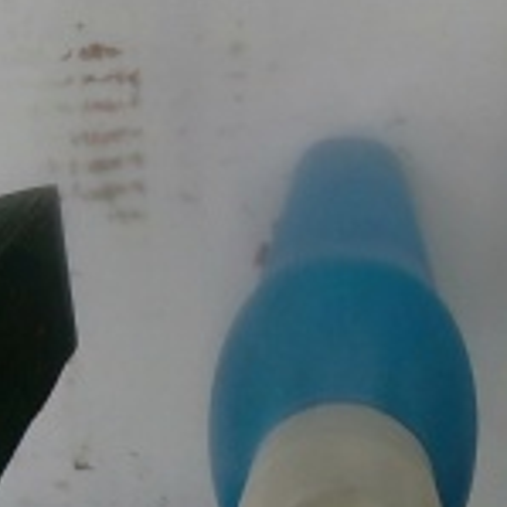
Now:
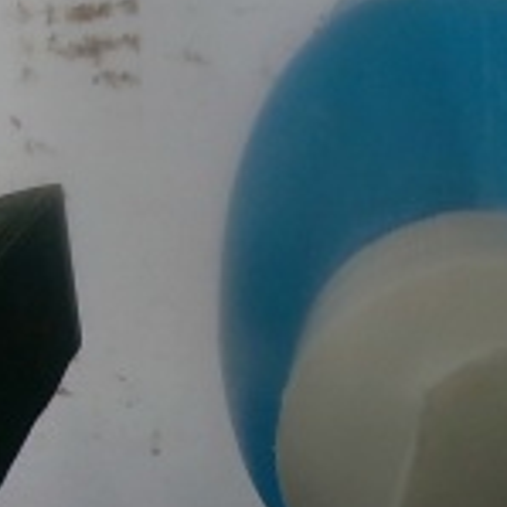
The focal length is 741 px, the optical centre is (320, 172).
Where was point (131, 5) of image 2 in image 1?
[137, 158]
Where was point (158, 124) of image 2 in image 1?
[160, 249]
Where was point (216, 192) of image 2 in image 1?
[208, 302]
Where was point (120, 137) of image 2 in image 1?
[131, 261]
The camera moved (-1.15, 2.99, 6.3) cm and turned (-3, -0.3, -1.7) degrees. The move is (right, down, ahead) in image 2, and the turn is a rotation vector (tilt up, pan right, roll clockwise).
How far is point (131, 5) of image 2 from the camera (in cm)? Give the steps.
Match in image 1: (137, 158)
Lens distortion: small
With the camera's turn undone = (137, 158) rotated by (3, 0.3, 1.7) degrees = (142, 114)
Shift in y = 114 - 5 = 109 px
Pixels from centre = 114 - 172 = -58 px
Depth = (focal length * move down - pixels from centre * move ahead) / shift = (741 * 2.99 - (-58) * 6.3) / 109 = (2215.59 - (-365.4)) / 109 = 2580.99 / 109 = 23.7 cm
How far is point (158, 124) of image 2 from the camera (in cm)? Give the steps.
Match in image 1: (160, 249)
Lens distortion: small
With the camera's turn undone = (160, 249) rotated by (3, 0.3, 1.7) degrees = (163, 205)
Shift in y = 205 - 124 = 81 px
Pixels from centre = 205 - 172 = 33 px
Depth = (focal length * move down - pixels from centre * move ahead) / shift = (741 * 2.99 - 33 * 6.3) / 81 = (2215.59 - 207.9) / 81 = 2007.69 / 81 = 24.8 cm
